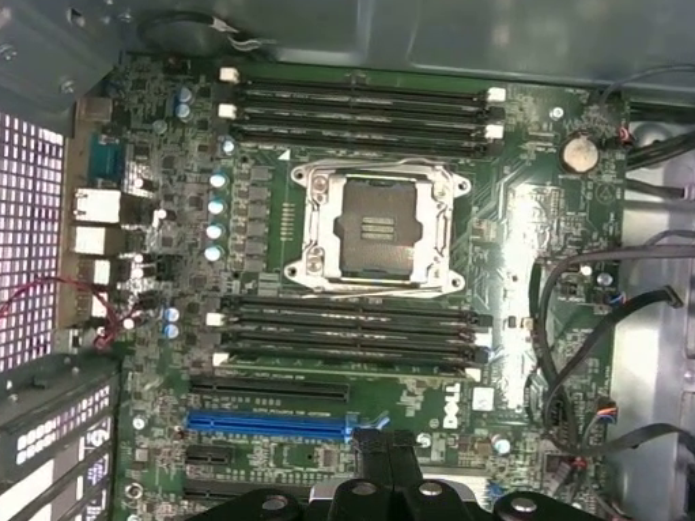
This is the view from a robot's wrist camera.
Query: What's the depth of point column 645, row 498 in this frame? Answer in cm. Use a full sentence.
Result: Seen from the camera, point column 645, row 498 lies at a depth of 32.7 cm.
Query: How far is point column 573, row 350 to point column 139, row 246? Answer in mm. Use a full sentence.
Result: A straight line from point column 573, row 350 to point column 139, row 246 would be 259 mm long.
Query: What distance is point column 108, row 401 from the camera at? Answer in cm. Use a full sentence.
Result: Point column 108, row 401 has a depth from the camera of 30.0 cm.
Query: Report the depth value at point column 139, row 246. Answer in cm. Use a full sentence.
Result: Relative to the camera, point column 139, row 246 sits at a depth of 31.0 cm.
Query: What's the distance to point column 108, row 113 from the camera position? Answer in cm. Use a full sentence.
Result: From the viewpoint of this photo, point column 108, row 113 is 28.4 cm away.
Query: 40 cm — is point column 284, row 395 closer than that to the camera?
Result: Yes
